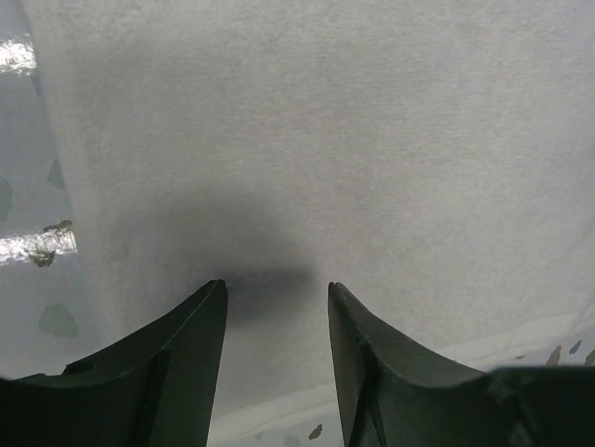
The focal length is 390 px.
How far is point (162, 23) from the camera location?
0.12 metres

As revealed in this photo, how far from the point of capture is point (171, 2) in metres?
0.12

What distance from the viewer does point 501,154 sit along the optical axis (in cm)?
18.4

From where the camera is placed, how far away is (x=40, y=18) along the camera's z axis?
0.373 feet

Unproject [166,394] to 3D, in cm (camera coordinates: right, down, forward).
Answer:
(-2.7, 3.5, 7.8)

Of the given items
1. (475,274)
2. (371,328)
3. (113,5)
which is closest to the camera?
(371,328)

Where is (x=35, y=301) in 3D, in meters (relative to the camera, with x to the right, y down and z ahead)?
(-0.095, 0.028, 0.138)

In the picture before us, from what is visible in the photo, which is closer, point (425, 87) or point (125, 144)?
point (125, 144)

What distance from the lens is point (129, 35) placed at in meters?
0.12

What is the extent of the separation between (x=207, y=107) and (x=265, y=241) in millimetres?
56

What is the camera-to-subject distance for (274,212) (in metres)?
0.15

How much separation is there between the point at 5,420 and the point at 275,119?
0.401 ft

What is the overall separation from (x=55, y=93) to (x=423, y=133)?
0.14 meters

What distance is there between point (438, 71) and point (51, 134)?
0.15 metres

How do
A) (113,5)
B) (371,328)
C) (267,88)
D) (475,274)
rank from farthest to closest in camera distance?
(475,274) → (267,88) → (113,5) → (371,328)

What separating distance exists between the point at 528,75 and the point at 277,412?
200mm

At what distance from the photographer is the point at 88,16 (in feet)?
0.38

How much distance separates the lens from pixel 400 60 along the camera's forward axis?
0.15 metres

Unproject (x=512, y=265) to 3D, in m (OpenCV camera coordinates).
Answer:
(0.119, 0.023, 0.210)

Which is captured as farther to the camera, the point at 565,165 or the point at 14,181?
the point at 565,165

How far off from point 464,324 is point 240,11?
0.19 metres

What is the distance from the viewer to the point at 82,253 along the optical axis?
0.452ft

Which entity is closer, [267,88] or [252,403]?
[267,88]
